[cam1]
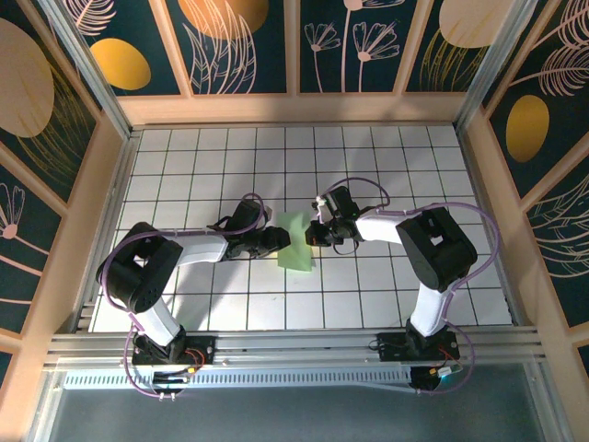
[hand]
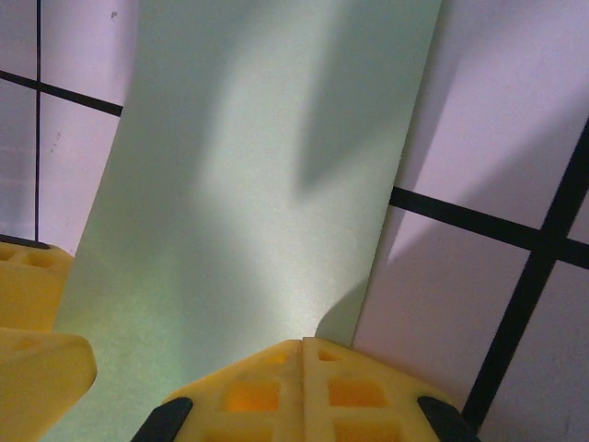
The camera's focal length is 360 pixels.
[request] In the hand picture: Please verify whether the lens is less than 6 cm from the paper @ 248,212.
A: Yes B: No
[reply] B
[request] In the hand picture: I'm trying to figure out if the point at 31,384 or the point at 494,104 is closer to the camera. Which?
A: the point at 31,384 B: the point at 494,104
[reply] B
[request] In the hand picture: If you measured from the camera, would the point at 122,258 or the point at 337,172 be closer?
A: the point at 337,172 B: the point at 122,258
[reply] A
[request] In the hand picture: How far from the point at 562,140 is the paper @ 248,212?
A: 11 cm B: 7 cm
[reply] B
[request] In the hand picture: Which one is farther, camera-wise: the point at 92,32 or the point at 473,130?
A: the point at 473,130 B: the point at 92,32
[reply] B
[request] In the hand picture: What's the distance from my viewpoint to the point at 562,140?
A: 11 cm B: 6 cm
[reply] B
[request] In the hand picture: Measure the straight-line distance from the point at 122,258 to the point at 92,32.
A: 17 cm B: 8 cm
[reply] B
